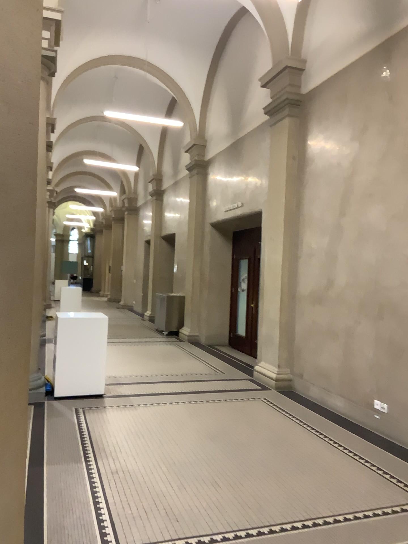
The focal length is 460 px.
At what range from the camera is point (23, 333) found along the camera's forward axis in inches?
62.1

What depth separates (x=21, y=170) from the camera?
5.11ft

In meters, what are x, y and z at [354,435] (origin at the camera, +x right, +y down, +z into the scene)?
(1.57, 1.76, 4.73)

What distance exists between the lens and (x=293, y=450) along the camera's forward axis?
13.7ft

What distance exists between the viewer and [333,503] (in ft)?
10.6

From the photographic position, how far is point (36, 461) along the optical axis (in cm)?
370

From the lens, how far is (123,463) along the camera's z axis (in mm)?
3734

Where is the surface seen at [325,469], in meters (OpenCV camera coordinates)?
(1.02, 1.70, 3.80)

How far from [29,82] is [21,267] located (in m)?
0.66

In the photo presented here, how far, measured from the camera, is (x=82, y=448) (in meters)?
3.99

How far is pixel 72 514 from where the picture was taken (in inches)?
116

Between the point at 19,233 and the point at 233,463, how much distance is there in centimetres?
304

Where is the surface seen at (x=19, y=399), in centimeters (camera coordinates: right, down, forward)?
(-61, 44, 151)

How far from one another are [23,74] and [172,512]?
2763mm

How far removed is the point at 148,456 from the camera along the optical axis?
3.89 meters
